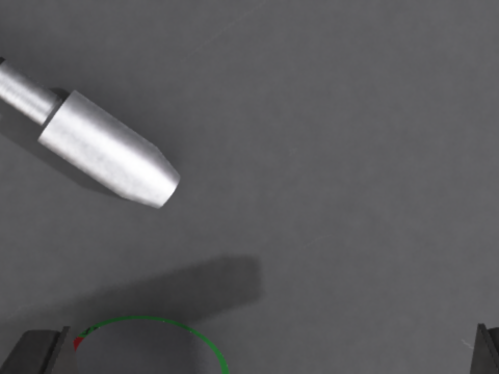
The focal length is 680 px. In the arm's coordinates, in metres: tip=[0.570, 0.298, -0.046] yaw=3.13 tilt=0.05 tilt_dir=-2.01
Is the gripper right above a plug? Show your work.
Plug: at (66, 123)
Spot straight below the gripper: (268, 230)
Gap right in the picture ≈ -0.035 m
Gap up in the picture ≈ 0.029 m
Picture right, in the arm's axes = (cos(yaw), sin(yaw)) = (cos(3.13), sin(3.13)) = (-1.000, 0.012)
Picture up, in the arm's axes = (-sin(yaw), cos(yaw)) = (-0.012, -1.000)
Move = gap right × picture right + gap up × picture up = -0.035 × (-1.000, 0.012) + 0.029 × (-0.012, -1.000) = (0.035, -0.029) m
New position = tip + move = (0.570, 0.298) + (0.035, -0.029) = (0.605, 0.269) m
Length of the move = √(0.035² + (-0.029)²) = 0.045 m
Lined up (within 0.02 m)? 0.045 ≥ 0.02, so no
